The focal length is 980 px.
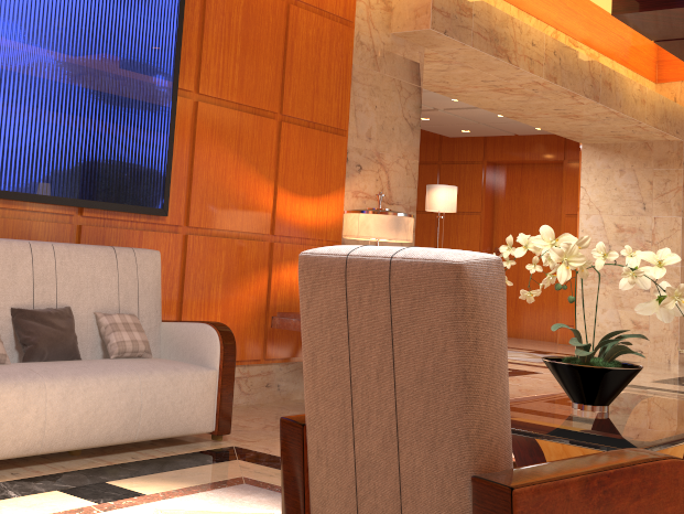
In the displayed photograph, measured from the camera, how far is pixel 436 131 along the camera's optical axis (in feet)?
46.5

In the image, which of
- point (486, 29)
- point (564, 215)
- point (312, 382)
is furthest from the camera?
point (564, 215)

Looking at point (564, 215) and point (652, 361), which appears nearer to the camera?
point (652, 361)

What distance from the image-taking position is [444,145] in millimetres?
15764

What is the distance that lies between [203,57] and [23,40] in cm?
134

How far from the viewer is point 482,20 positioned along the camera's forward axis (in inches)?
313

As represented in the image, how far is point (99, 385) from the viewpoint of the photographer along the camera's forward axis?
4.31 m

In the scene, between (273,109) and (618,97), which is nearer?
(273,109)

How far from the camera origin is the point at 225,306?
604cm

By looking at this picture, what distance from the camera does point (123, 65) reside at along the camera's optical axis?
17.0ft

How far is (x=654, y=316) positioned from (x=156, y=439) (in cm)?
890

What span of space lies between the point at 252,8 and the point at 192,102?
2.75ft

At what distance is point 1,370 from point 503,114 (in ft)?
26.1

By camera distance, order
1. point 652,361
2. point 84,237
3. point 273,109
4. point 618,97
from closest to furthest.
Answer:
point 84,237 < point 273,109 < point 618,97 < point 652,361

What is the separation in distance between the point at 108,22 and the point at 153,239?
1248mm

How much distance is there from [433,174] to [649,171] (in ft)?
13.5

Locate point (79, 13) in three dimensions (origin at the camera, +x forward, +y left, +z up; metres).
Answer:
(4.92, 1.37, 1.26)

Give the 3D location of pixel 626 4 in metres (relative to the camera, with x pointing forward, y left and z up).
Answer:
(8.57, -2.50, 2.21)

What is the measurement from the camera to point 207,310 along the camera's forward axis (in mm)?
5916

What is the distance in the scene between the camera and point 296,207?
6.57 metres

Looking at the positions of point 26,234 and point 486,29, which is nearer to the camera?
point 26,234

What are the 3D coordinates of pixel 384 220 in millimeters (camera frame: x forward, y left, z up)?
(6111, -266, 232)

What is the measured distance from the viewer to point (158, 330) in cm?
515
